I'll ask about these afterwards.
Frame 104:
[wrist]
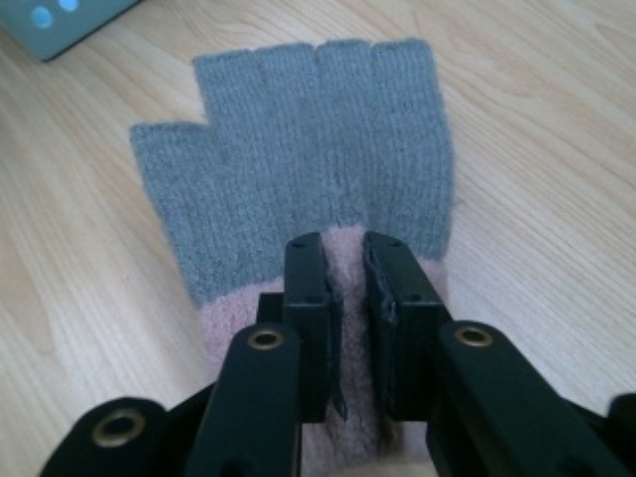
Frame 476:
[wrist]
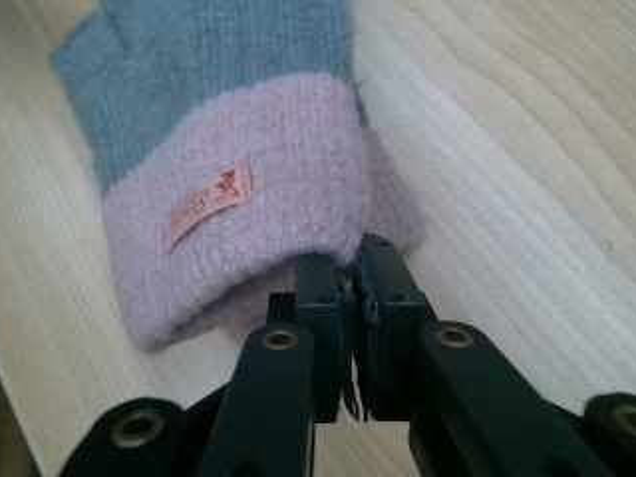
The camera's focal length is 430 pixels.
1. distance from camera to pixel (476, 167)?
174 mm.
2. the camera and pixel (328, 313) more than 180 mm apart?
no
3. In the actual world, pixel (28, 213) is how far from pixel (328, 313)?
roughly 164 mm
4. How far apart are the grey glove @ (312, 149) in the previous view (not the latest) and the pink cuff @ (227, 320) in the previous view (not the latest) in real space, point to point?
Roughly 65 mm.
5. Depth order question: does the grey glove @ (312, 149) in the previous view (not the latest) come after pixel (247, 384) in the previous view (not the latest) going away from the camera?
yes
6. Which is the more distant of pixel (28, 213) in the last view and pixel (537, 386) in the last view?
Pixel (28, 213) in the last view lies farther out.
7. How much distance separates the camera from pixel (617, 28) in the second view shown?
186 mm from the camera.
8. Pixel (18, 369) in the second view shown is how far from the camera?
It's about 164 mm away.
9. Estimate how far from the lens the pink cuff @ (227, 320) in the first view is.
Close to 118 mm.
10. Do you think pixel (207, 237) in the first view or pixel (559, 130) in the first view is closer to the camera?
pixel (207, 237) in the first view
